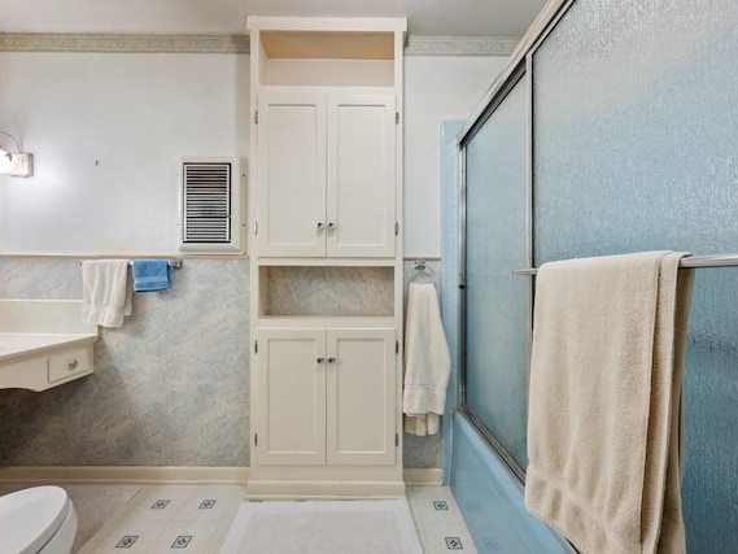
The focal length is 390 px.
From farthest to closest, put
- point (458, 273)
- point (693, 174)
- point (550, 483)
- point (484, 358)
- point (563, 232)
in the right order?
point (458, 273)
point (484, 358)
point (563, 232)
point (550, 483)
point (693, 174)

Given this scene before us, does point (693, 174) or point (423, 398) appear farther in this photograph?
point (423, 398)

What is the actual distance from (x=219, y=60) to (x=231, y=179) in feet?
2.12

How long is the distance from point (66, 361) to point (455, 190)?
6.70 ft

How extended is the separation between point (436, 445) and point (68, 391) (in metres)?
1.93

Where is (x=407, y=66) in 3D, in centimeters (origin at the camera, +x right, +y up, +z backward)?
(20, 110, -205)

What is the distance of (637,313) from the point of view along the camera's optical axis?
0.64 metres

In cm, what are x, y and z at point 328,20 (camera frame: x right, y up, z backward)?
(-19, 122, -186)

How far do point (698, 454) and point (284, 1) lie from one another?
215 centimetres

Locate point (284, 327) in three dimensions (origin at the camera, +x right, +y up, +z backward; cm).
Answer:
(-40, -24, -186)

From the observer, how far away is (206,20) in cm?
190

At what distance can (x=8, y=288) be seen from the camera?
6.51 feet

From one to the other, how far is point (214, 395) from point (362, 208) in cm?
123

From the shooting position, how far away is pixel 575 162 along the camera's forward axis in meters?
1.01

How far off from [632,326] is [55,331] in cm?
246

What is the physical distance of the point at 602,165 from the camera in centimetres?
92

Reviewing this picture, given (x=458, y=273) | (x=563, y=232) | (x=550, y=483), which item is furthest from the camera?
(x=458, y=273)

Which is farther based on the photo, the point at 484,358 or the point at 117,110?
the point at 117,110

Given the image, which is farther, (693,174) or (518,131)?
(518,131)

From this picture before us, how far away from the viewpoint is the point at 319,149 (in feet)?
6.12

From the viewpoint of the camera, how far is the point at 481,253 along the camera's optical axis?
1.72 metres

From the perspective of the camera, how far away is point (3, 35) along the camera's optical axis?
198 cm

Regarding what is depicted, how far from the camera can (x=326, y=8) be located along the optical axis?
6.00ft
